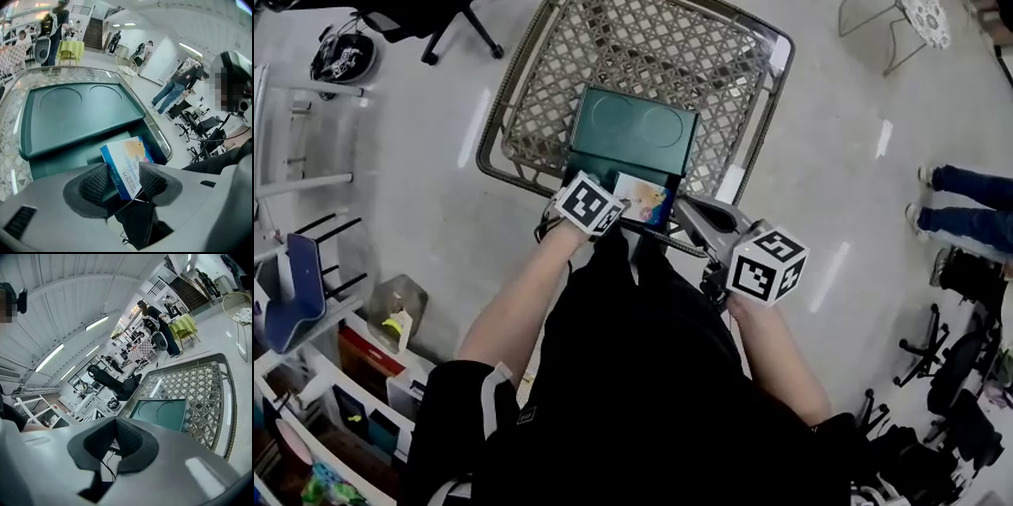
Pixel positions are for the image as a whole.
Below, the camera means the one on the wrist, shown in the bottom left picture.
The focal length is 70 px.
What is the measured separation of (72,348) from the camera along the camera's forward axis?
9.260ft

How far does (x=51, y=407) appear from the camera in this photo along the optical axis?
1532mm

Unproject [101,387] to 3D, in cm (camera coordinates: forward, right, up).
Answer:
(518.6, -180.2, -56.2)

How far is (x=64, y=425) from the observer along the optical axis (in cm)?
157.1

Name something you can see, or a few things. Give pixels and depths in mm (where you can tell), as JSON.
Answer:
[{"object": "green container", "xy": [160, 412], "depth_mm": 279}, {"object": "mesh cart", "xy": [204, 386]}]

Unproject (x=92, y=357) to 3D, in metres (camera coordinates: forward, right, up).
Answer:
(4.184, -2.057, 1.369)

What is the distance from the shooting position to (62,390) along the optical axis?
11.443ft

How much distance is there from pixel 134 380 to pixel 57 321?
2.467m

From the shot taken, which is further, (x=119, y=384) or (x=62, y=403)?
(x=62, y=403)

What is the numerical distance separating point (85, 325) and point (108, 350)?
243.1 centimetres

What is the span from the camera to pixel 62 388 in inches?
137.69

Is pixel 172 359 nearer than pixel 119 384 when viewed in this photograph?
No

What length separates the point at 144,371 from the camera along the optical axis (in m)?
2.494

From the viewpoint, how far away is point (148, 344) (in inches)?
100.47

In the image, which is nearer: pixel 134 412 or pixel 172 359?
pixel 134 412

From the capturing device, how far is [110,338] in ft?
15.394

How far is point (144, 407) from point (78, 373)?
462.9cm

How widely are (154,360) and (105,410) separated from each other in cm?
230.5
